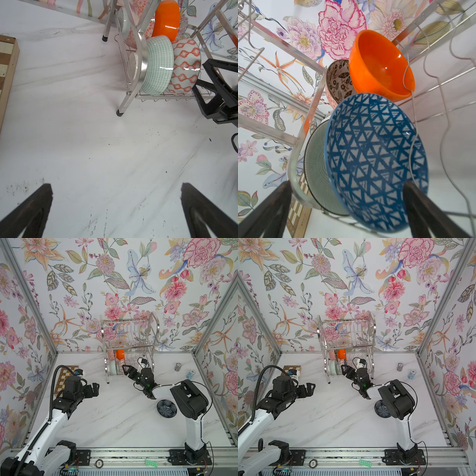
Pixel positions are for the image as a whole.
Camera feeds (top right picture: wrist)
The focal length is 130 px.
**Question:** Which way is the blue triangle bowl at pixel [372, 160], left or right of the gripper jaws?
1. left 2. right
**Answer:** 2.

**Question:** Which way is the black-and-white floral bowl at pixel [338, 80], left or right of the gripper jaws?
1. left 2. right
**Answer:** 1.

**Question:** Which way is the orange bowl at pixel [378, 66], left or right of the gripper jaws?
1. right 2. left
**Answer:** 1.

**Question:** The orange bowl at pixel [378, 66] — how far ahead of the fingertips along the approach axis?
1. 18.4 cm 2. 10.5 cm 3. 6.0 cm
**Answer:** 1.

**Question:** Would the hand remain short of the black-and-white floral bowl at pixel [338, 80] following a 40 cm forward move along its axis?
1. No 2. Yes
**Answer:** 1.

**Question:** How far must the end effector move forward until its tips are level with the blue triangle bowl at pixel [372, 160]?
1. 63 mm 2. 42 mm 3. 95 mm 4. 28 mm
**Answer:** 1.

